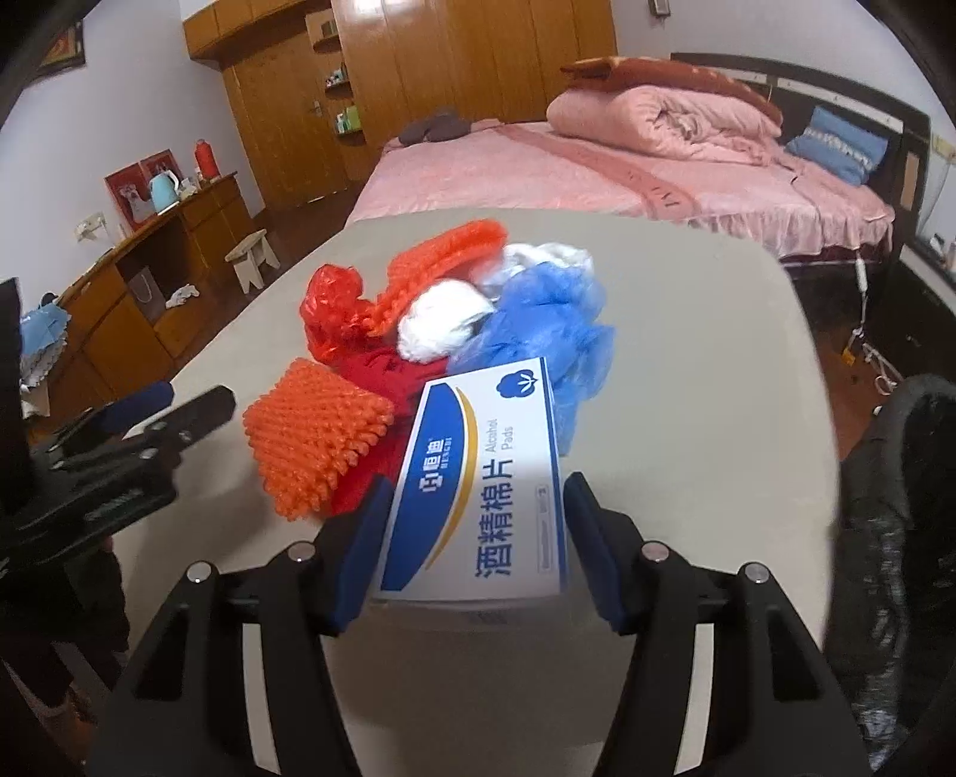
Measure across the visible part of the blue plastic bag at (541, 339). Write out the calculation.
True span ≈ 7.5 cm
Edge pixels: (497, 307), (603, 384)
Span in pixels = √((603 − 497)² + (384 − 307)²) = 131 px
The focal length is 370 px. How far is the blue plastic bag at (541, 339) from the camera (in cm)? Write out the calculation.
Depth = focal length × true span ÷ span in pixels = 370 × 7.5 ÷ 131 = 21.2 cm
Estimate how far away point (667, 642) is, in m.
0.05
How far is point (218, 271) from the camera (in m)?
1.59
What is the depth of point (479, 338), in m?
0.20
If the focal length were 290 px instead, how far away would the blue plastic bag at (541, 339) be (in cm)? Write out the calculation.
Depth = focal length × true span ÷ span in pixels = 290 × 7.5 ÷ 131 = 16.6 cm
